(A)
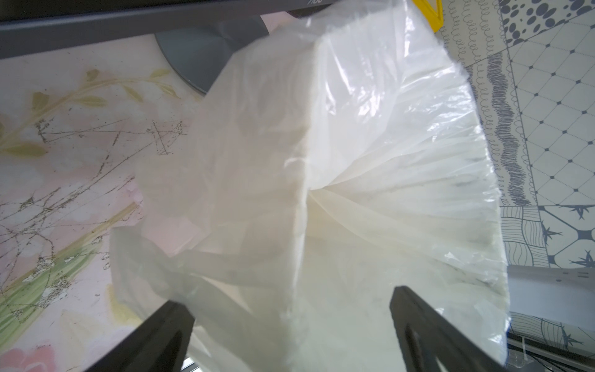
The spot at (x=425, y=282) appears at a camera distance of 19.6cm.
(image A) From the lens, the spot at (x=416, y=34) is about 12.0cm away.
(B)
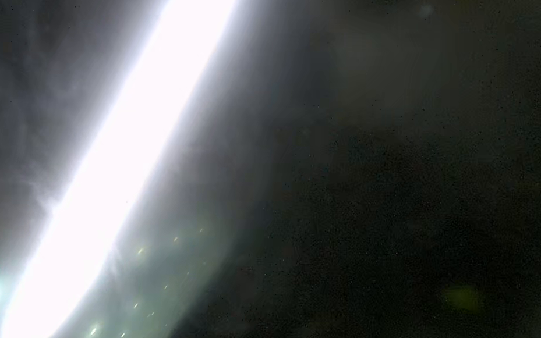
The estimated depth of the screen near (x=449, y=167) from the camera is 6.4cm.
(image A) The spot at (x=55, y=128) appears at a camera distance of 23.7cm.
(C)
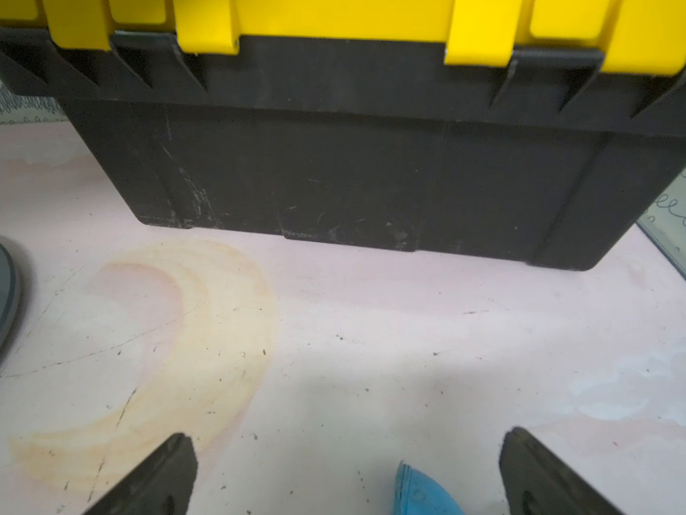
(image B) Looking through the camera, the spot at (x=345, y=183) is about 6.7cm away.
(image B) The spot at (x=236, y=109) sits 6.6cm from the camera.
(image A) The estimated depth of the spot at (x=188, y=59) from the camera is 32.6cm.
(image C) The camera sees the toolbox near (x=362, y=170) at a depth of 18.1cm.
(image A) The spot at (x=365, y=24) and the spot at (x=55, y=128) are 33.8cm apart.
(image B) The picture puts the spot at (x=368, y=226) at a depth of 6.9cm.
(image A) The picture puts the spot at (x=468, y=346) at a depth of 6.3cm.
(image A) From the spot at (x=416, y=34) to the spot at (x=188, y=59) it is 32.8cm.
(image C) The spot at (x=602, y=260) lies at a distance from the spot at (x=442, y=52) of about 19.8cm.
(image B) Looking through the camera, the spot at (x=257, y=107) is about 6.5cm away.
